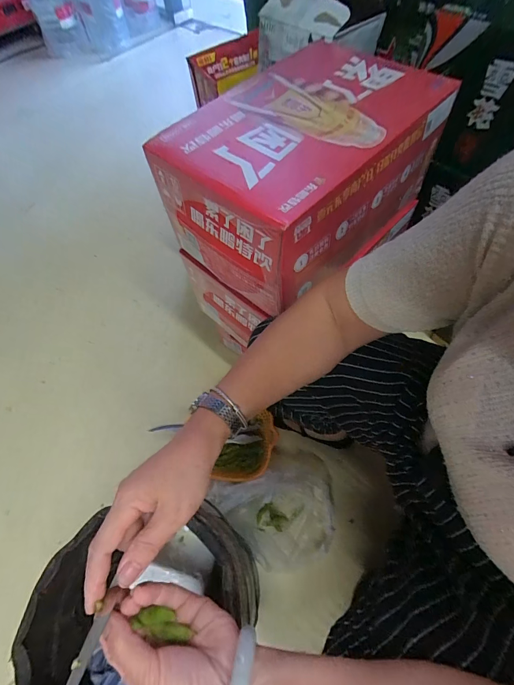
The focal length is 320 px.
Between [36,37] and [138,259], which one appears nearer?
[138,259]

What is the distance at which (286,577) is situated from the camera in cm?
68.0

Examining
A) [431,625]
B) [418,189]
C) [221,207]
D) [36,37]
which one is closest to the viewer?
[431,625]

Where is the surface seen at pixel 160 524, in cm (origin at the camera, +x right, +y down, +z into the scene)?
(-8.0, 15.0, 26.8)

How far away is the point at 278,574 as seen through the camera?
68.1cm

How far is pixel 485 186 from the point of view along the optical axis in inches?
8.96

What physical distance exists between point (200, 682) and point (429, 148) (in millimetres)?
698

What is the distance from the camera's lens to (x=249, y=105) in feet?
1.56

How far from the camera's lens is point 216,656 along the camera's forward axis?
0.25 m

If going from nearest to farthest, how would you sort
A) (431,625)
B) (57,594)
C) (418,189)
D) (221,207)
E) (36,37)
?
(431,625) → (221,207) → (57,594) → (418,189) → (36,37)

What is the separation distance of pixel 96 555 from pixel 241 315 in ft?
1.37

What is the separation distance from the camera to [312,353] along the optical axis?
35.8 cm

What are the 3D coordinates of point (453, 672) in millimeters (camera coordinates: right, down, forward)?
(154, 259, 255)

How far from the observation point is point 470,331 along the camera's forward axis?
0.27 metres

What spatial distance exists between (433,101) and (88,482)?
3.339 ft

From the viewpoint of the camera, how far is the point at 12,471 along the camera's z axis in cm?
81.1

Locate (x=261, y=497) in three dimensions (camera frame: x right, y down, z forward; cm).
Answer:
(0.9, 31.8, 66.8)

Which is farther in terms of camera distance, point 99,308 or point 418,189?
point 99,308

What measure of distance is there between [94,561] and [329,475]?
58.7 centimetres

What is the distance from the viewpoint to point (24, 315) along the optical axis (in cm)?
100.1

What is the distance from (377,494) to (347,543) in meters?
0.12

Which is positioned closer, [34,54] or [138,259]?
[138,259]

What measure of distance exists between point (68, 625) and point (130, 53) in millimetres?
2438
